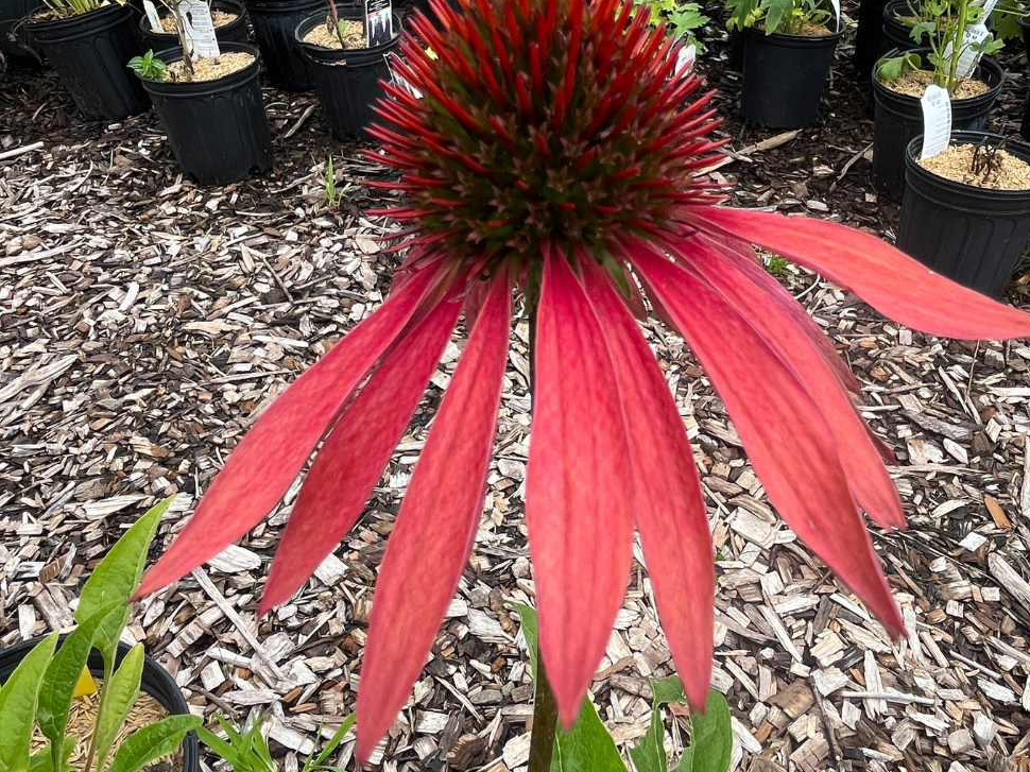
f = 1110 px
Input: Estimate how far from the lens the black plastic nursery pot located at 973,216 is. (in centimeters)
Output: Roughly 114.8 centimetres
Input: Camera-to-green leaf located at 118,580 range, in centimeters?
Output: Roughly 59.2 centimetres
Input: Find which of the plastic plant tag located at 936,121 and point 600,217 lies farther from the camera.
Output: The plastic plant tag located at 936,121
Input: Which of these two is further from the camera: point 650,196, point 97,118?
Output: Point 97,118
Input: From where this photo was taken, how far away is point 385,691, in centimeters?
Output: Roughly 36.8 centimetres
